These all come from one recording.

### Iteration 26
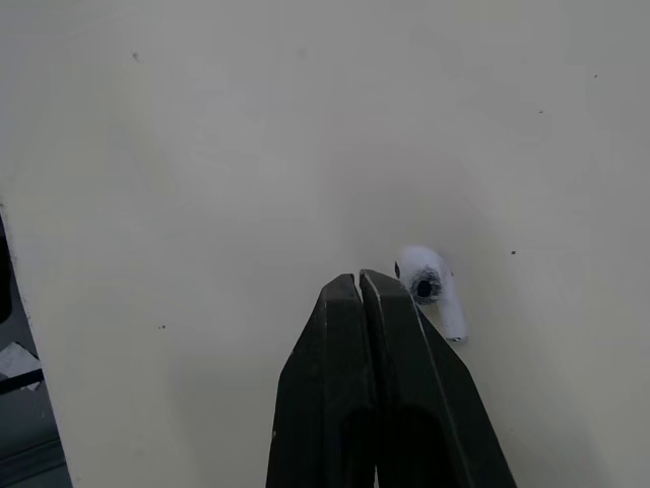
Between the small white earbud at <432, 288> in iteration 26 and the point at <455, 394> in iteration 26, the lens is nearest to the point at <455, 394> in iteration 26.

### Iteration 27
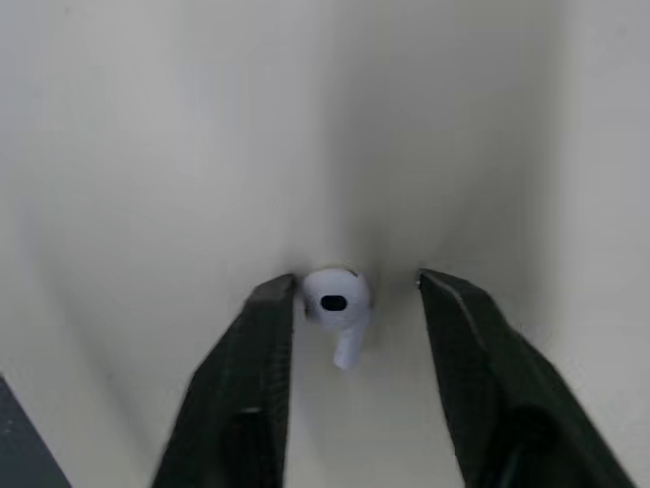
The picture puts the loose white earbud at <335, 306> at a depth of 10cm.
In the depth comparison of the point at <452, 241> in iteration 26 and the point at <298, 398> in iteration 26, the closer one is the point at <298, 398> in iteration 26.
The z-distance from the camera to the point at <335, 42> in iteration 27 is 8cm.
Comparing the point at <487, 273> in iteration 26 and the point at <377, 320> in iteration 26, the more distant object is the point at <487, 273> in iteration 26.
